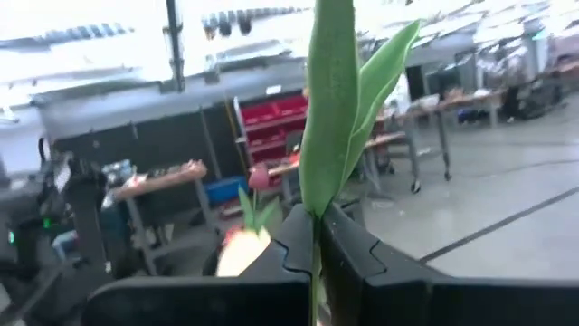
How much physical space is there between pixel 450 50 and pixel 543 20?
151.1cm

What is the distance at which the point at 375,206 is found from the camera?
3491 millimetres

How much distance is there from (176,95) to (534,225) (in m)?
4.589

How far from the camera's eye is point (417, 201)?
331.4cm

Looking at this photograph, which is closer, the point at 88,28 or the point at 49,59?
the point at 88,28

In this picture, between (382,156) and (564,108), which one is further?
(564,108)

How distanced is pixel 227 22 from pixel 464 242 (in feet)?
12.367

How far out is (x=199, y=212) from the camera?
3549mm

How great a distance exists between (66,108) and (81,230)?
4.709 meters

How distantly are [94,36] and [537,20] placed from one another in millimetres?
6516

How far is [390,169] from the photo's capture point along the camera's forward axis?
472.3cm

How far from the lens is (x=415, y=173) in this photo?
12.042 ft

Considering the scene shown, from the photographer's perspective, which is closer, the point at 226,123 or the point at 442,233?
the point at 442,233

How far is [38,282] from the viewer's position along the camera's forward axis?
1.016 feet

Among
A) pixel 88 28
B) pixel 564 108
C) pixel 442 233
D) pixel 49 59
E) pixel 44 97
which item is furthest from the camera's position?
pixel 564 108

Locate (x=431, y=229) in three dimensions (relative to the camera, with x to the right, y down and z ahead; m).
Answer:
(1.257, 0.583, 2.618)

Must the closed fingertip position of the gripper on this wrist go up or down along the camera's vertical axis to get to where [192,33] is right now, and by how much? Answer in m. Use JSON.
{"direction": "up", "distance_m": 1.764}

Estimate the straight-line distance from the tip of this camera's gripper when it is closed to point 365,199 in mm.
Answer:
3824

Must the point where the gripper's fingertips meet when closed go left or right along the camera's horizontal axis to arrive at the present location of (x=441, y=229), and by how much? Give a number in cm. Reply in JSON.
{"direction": "right", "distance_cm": 131.4}

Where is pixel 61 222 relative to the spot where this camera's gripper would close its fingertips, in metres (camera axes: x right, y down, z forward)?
(-0.317, 0.058, 0.276)

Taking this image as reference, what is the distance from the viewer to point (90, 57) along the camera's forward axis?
3840 mm

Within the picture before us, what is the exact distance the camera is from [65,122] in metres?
4.185

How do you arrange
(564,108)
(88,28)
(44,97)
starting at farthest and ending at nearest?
(564,108)
(44,97)
(88,28)

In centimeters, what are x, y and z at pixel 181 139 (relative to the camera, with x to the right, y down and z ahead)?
(-170.0, -38.3, 451.8)

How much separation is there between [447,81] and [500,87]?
94.9 cm

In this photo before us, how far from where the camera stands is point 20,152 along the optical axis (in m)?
4.037

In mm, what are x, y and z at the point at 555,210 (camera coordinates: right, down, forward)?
(2213, 384, 2430)
